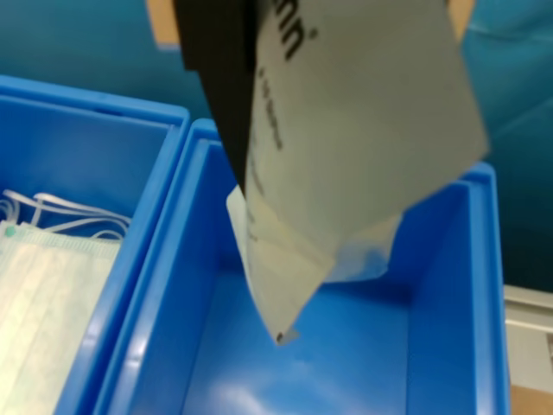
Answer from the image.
Am I right that the surface at <167, 169> is closer to the camera than the surface at <525, 376>, or not?
yes
how far apart the bin at pixel <450, 345> and the surface at <218, 226>
I need it in centimeters.
15.4 cm
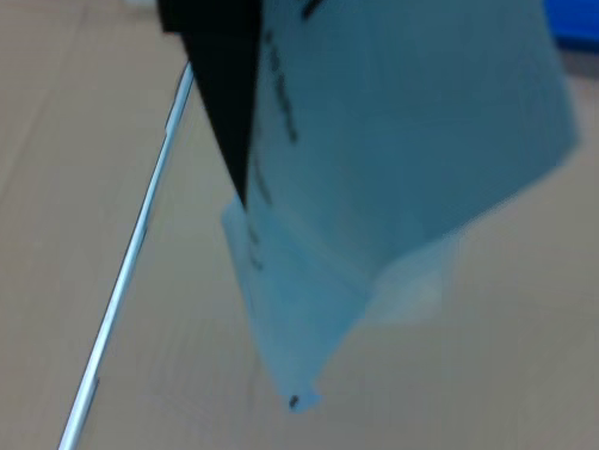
Am I right that the surface at <84, 24> is closer to the camera than the surface at <388, 414>, or not?
no
how far apart the cardboard at pixel <13, 177> and the surface at <147, 24>
I need it in centimeters.
13.3 cm
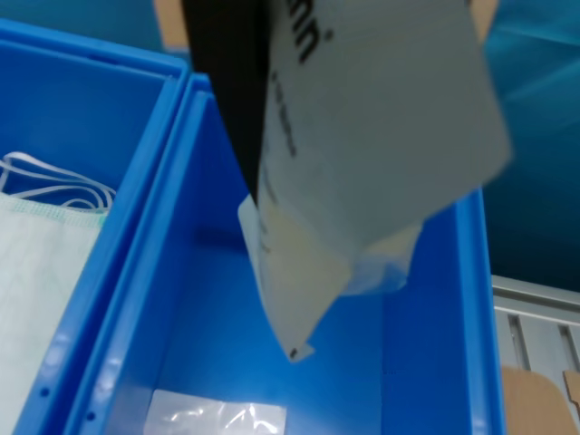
Am I right that the surface at <524, 353> is closer to the camera than the surface at <455, 250>, or not?
no
how far apart the surface at <345, 344> and the surface at <524, 353>
I need it in centimeters.
14.3 cm
